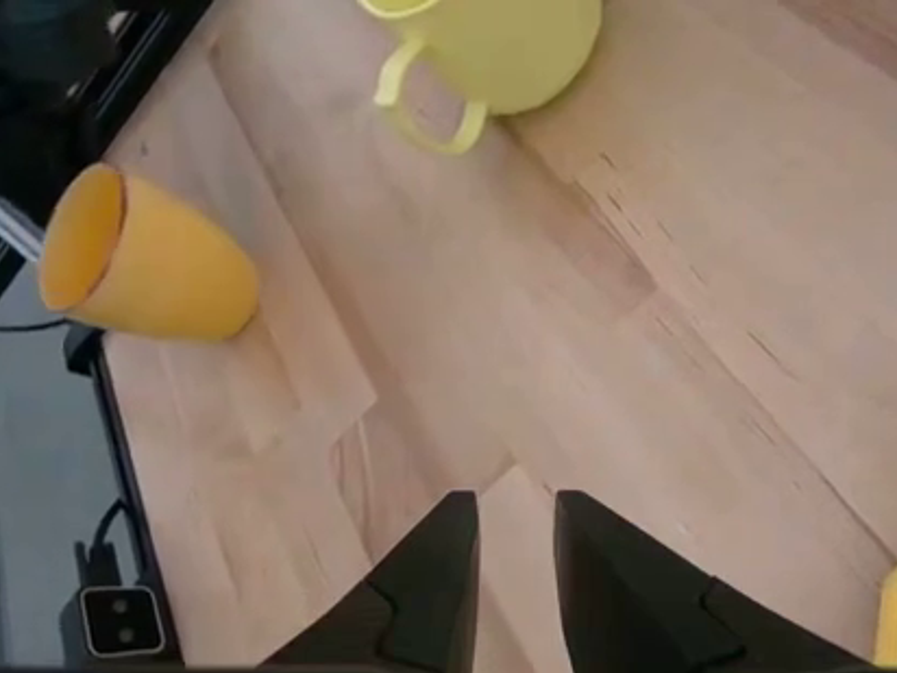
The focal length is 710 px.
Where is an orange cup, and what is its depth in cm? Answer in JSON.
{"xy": [146, 273], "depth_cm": 38.4}
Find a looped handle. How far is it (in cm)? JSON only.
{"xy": [399, 64], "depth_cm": 29.9}
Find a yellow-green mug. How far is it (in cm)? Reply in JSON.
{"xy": [504, 46], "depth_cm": 30.4}
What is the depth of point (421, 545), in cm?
8.5
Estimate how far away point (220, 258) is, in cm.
41.9
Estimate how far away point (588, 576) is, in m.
0.091
